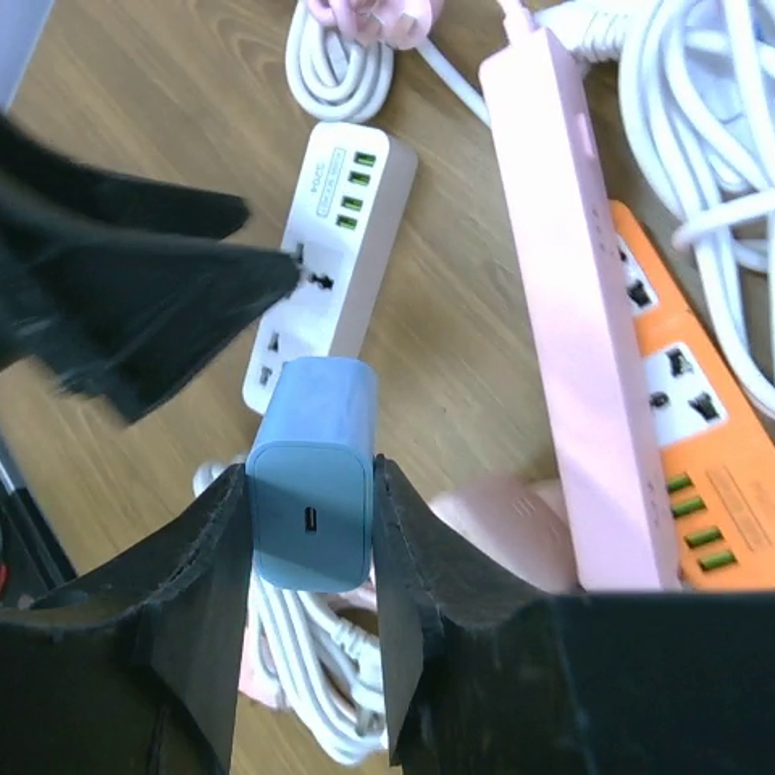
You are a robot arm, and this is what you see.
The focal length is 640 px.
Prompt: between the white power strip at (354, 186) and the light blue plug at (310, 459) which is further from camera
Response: white power strip

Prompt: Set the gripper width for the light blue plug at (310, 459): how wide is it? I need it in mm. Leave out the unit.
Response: 26

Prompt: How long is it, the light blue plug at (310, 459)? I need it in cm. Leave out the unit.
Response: 5.7

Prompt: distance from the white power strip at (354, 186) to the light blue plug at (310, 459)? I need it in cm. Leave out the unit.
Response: 21.5

